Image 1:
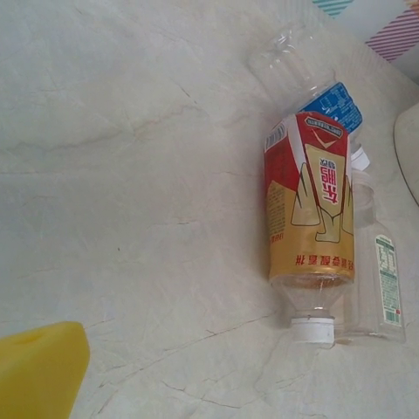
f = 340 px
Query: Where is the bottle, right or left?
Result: Right.
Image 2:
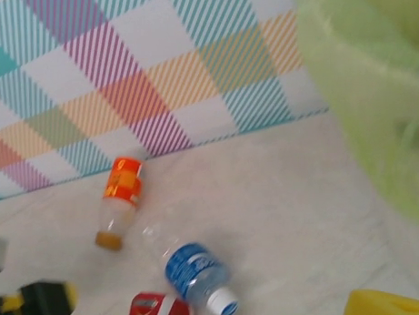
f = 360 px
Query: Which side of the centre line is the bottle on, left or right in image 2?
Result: Left.
